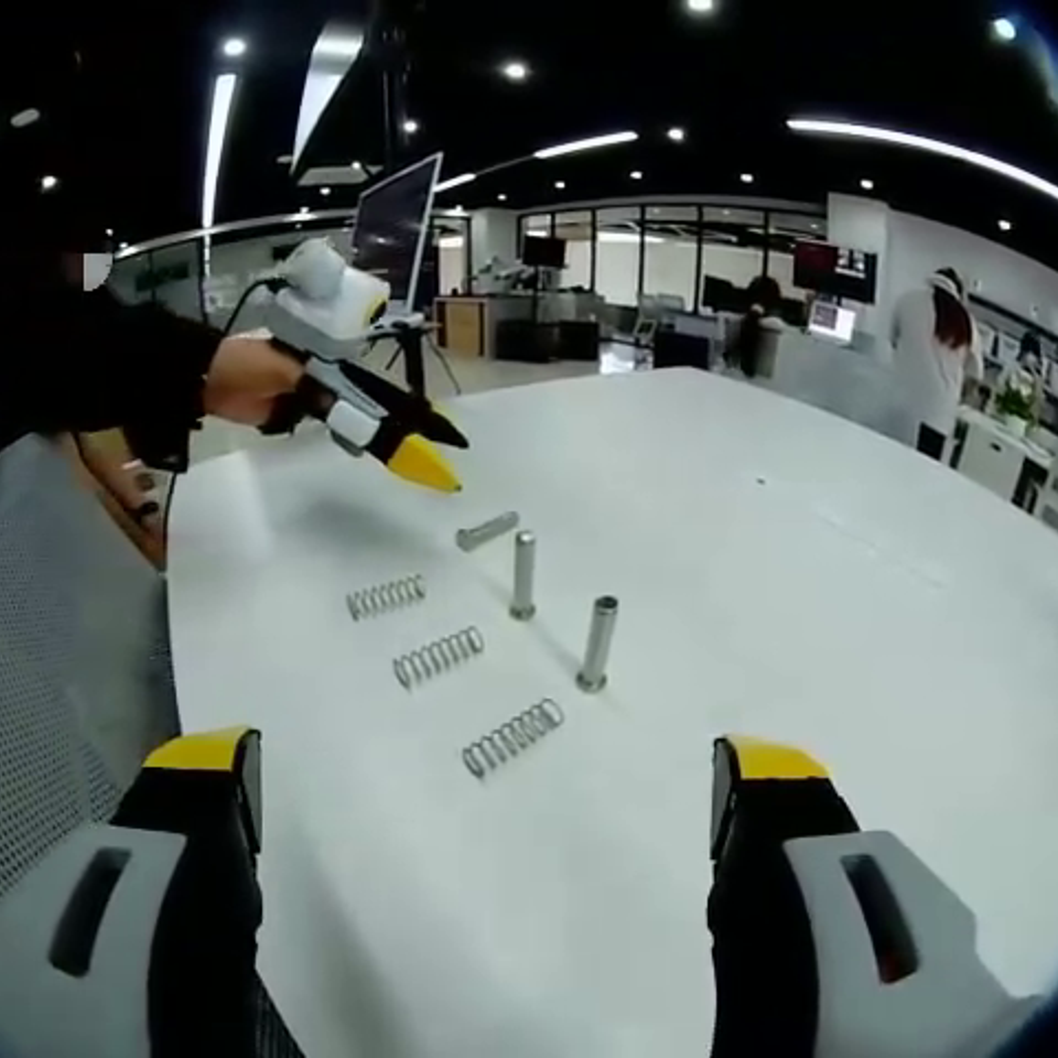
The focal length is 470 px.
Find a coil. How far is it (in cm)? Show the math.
Location: (373, 600)
Edge pixels: (348, 608), (424, 586)
Size in the image = √((424 − 348)² + (608 − 586)²) = 79 px
Physical size ≈ 5.5 cm
Distance from the camera = focal length × physical size ÷ size in the image = 470 × 5.5 ÷ 79 = 32.7 cm
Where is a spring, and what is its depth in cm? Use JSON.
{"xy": [514, 737], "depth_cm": 21.7}
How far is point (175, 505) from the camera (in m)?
0.457
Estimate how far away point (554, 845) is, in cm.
16.6
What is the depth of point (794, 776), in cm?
7.9
